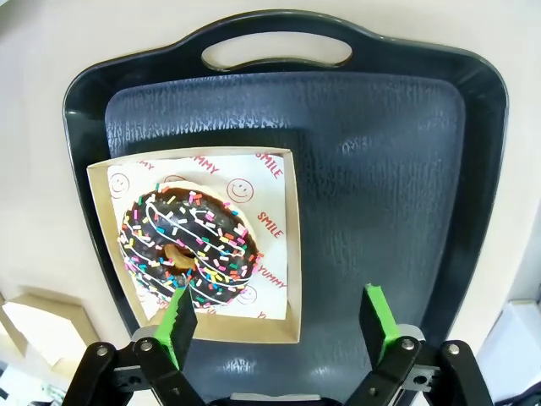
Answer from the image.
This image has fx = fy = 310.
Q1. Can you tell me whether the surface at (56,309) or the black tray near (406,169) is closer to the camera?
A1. The closer one is the black tray near (406,169).

